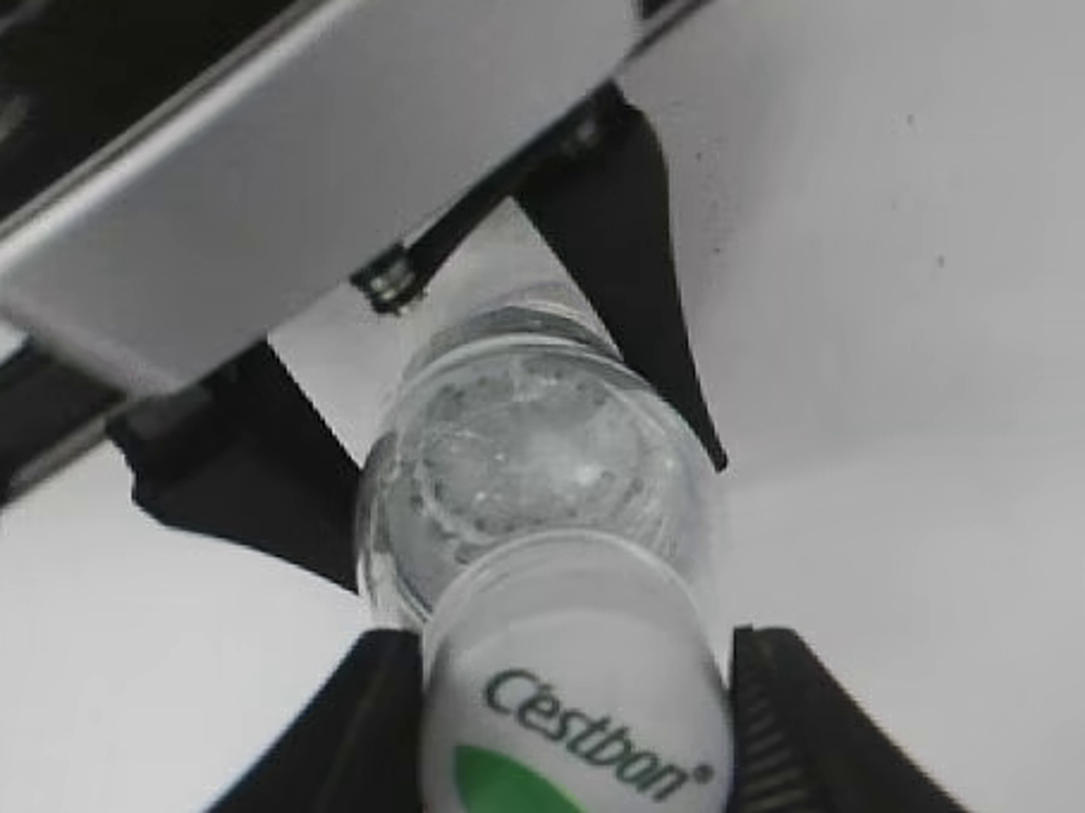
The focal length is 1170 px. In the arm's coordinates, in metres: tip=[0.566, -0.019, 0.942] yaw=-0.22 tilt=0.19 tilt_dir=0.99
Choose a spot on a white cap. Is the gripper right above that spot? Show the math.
White cap: at (574, 754)
Spot straight below the gripper: (580, 719)
Offset right in the image ≈ -0.001 m
Offset up in the image ≈ 0.002 m
Image right, in the arm's axes = (cos(yaw), sin(yaw)) = (cos(-0.22), sin(-0.22)) = (0.976, -0.218)
Image up, in the arm's axes = (-sin(yaw), cos(yaw)) = (0.218, 0.976)
Move = offset right × image right + offset up × image up = -0.001 × (0.976, -0.218) + 0.002 × (0.218, 0.976) = (-0.001, 0.002) m
New position = tip + move = (0.566, -0.019) + (-0.001, 0.002) = (0.565, -0.017) m
Distance to move = √((-0.001)² + 0.002²) = 0.002 m
Lined up (within 0.02 m)? 0.002 < 0.02, so yes
